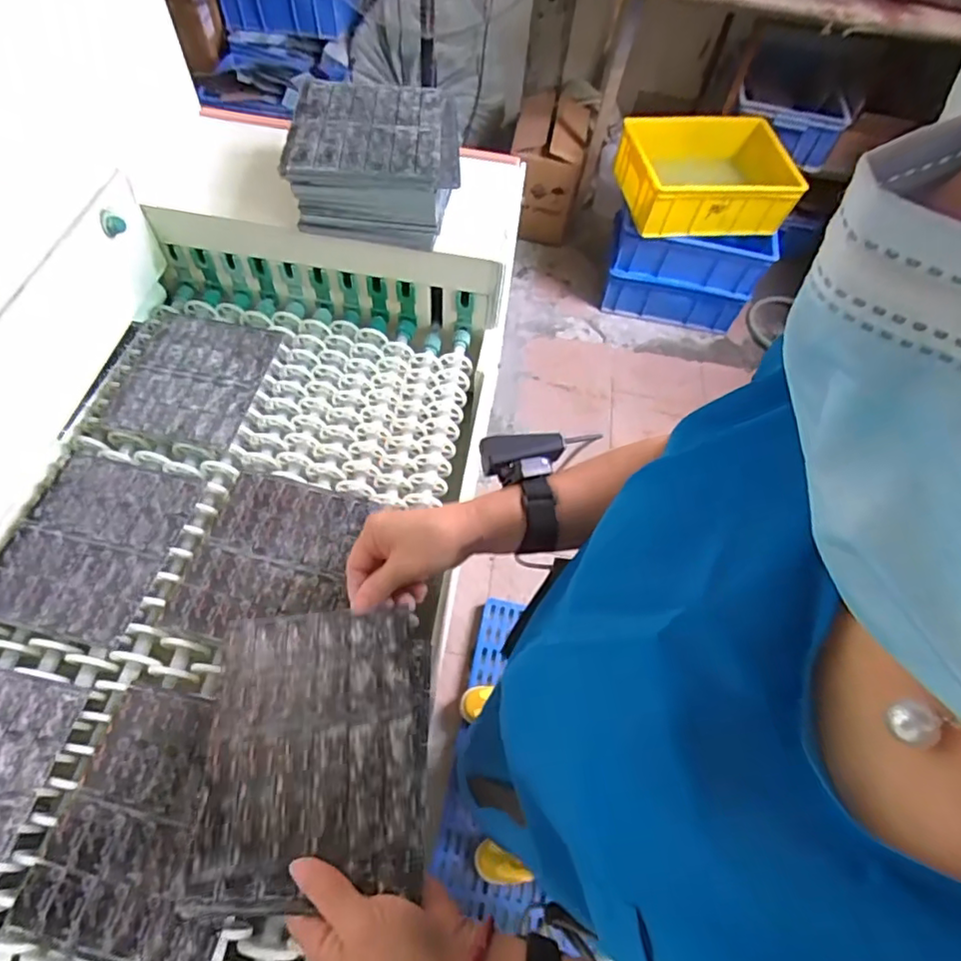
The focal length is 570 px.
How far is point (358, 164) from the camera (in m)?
0.609
